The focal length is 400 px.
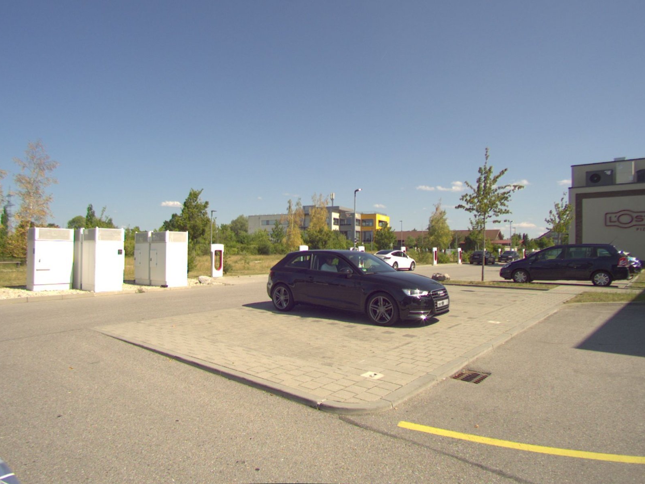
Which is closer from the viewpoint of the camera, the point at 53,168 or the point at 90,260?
the point at 90,260

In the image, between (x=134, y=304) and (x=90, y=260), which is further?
(x=90, y=260)

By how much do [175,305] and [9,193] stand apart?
2620 centimetres

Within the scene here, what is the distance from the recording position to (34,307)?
1050 centimetres

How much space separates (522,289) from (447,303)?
8738mm

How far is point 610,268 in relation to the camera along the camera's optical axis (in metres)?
15.8

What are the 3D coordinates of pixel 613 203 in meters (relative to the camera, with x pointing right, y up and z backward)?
(24.61, 3.22, -36.16)

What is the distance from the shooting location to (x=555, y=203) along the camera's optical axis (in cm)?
2835

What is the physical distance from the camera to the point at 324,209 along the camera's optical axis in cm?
6096

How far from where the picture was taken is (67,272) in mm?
14464

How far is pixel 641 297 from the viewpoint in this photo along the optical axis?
11.4m

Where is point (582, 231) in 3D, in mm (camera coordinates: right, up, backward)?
(22859, 938, -37396)

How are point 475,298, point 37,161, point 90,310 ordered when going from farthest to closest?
1. point 37,161
2. point 475,298
3. point 90,310

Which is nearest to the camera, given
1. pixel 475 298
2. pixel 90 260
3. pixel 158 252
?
pixel 475 298

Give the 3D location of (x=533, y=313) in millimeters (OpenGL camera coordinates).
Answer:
(4501, -1484, -9003)

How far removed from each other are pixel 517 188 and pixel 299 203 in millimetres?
43560

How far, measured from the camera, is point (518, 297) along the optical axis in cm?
1252

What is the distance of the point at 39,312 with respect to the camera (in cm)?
932

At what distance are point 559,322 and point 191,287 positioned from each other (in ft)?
43.5

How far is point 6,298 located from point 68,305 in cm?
286

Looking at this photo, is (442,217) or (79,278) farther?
(442,217)

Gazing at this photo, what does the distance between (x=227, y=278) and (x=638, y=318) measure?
57.1 ft

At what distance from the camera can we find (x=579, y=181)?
4066 centimetres
